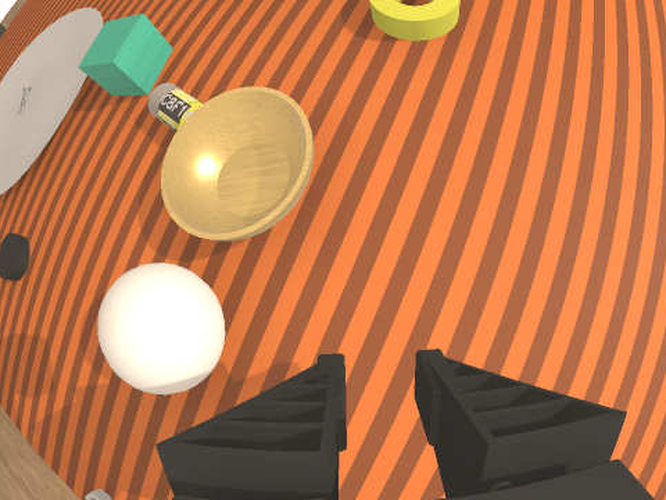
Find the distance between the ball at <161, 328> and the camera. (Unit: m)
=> 0.145m
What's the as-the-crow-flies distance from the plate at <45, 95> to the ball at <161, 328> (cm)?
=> 35.1cm
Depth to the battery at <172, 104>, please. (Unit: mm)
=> 215mm
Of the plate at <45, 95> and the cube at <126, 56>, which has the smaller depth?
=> The cube
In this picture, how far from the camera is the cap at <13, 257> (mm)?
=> 242mm
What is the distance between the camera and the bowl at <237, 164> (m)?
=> 0.219m
